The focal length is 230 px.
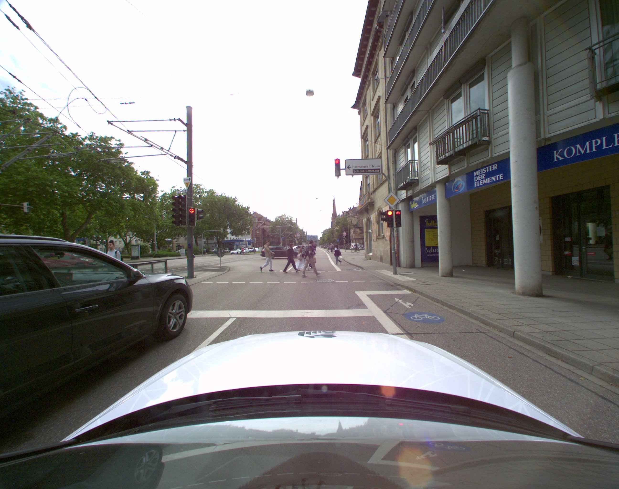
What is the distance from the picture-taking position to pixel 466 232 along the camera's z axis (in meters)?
13.3

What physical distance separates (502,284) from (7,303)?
9921mm

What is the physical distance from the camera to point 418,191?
38.6 ft

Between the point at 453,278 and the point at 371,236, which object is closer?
the point at 453,278

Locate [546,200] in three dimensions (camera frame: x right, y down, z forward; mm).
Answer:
(8993, -1608, 8936)

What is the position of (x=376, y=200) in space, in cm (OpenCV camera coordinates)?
(483, -326, 1782)

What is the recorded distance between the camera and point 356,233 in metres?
73.1

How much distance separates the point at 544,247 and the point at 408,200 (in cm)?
612

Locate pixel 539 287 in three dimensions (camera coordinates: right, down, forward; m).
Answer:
(5.80, 1.13, 5.94)

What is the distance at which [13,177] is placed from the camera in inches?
994

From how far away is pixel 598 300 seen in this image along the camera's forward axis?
16.8 ft

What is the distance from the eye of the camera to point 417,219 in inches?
527

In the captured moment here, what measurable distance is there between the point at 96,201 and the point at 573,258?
4268 cm

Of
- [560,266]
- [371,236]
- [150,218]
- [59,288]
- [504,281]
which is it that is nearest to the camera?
[59,288]

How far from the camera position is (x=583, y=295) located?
5.57 meters

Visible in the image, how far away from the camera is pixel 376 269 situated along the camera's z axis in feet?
43.5

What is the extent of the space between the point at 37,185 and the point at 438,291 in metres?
37.1

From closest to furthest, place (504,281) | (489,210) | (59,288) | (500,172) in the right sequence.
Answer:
(59,288)
(500,172)
(504,281)
(489,210)

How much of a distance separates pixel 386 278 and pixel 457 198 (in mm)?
7249

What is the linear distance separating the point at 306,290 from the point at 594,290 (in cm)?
771

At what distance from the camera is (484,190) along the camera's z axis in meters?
12.2

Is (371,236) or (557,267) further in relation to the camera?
(371,236)

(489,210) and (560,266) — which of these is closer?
(560,266)
